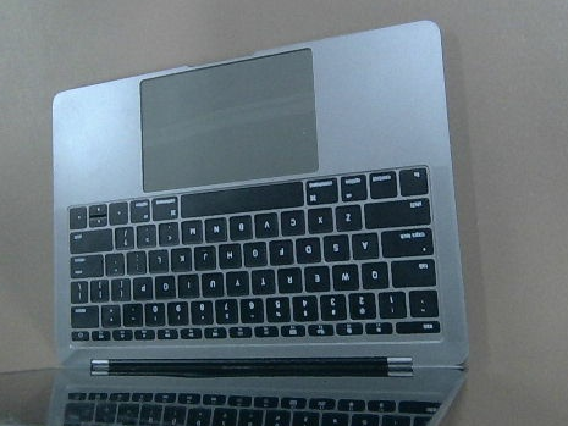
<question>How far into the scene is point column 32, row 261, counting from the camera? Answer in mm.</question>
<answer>466 mm</answer>
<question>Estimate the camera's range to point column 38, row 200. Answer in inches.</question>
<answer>18.4 in</answer>
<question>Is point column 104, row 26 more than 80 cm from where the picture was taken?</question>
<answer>no</answer>
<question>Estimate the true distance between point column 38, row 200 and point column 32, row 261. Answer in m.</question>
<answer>0.049 m</answer>
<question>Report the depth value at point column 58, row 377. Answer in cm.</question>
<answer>41.4 cm</answer>
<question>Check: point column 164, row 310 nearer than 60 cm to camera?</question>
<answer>yes</answer>
